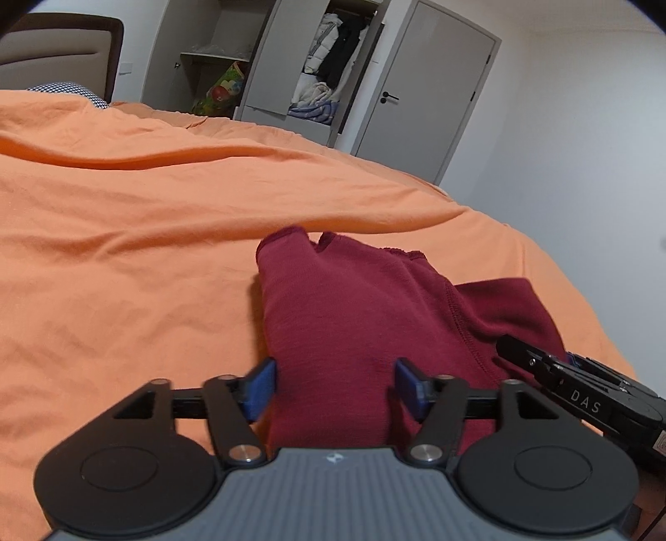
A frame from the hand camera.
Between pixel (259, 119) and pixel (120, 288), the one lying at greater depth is pixel (259, 119).
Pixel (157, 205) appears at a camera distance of 1.1 feet.
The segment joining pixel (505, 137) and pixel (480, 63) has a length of 2.4 feet.
